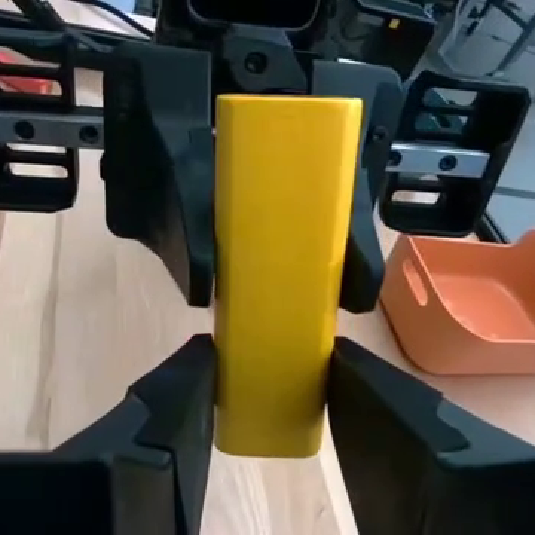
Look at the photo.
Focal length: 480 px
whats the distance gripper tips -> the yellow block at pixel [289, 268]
About 27 mm
